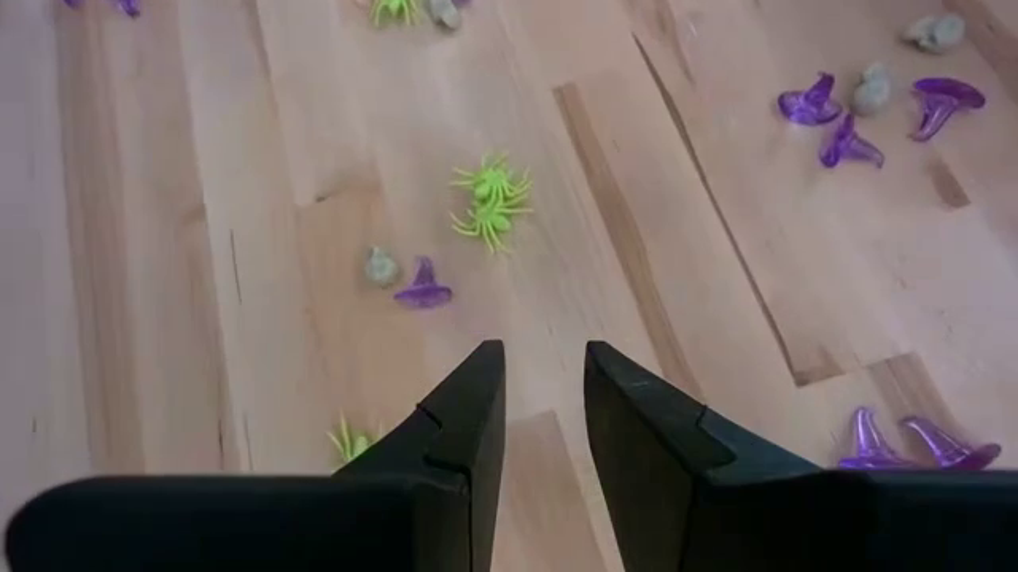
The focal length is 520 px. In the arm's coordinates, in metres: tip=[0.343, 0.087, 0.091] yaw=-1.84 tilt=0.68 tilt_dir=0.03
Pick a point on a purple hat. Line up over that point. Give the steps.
Purple hat: at (423, 289)
Going straight down, the gripper lands at: (590, 398)
Gap right in the image ≈ -0.067 m
Gap up in the image ≈ 0.045 m
Image right, in the arm's axes = (cos(yaw), sin(yaw)) = (cos(-1.84), sin(-1.84)) = (-0.266, -0.964)
Image up, in the arm's axes = (-sin(yaw), cos(yaw)) = (0.964, -0.266)
Move = gap right × image right + gap up × image up = -0.067 × (-0.266, -0.964) + 0.045 × (0.964, -0.266) = (0.061, 0.053) m
New position = tip + move = (0.343, 0.087) + (0.061, 0.053) = (0.404, 0.140) m
Length of the move = √(0.061² + 0.053²) = 0.081 m
Already lined up (within 0.02 m)? 0.081 ≥ 0.02, so no
